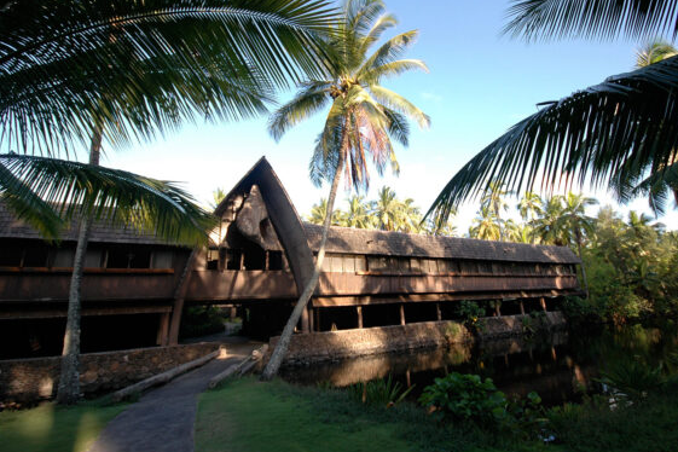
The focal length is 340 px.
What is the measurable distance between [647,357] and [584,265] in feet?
70.8

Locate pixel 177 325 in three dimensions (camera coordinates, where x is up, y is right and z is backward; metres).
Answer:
(-3.82, -6.22, -13.52)

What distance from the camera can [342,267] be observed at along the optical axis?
17439 millimetres

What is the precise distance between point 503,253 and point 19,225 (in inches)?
1012

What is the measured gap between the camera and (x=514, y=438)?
4.93 meters

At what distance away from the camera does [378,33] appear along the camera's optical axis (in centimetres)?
1231

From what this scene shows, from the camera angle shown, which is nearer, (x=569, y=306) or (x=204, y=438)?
(x=204, y=438)

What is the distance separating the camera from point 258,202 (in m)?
14.9

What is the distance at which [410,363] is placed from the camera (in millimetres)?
15086

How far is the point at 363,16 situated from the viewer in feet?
37.5

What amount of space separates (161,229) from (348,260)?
13817mm

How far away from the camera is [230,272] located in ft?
48.6

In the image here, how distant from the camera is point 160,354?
1200 centimetres

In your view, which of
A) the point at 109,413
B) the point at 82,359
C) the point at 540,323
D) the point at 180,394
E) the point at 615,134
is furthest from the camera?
the point at 540,323

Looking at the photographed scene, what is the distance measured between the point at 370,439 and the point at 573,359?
44.6 feet

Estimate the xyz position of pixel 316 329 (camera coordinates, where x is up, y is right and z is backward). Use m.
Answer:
(-5.64, -1.23, -19.04)

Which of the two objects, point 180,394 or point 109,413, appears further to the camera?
point 180,394

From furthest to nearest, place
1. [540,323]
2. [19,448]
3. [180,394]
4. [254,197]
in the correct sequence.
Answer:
[540,323] > [254,197] > [180,394] > [19,448]

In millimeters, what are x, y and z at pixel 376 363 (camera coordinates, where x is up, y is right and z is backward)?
(-5998, 1664, -15205)

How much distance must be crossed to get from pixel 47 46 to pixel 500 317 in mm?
23843

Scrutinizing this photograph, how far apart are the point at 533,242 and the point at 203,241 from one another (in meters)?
46.1

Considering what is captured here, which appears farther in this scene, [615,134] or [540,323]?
[540,323]

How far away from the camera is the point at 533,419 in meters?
5.69
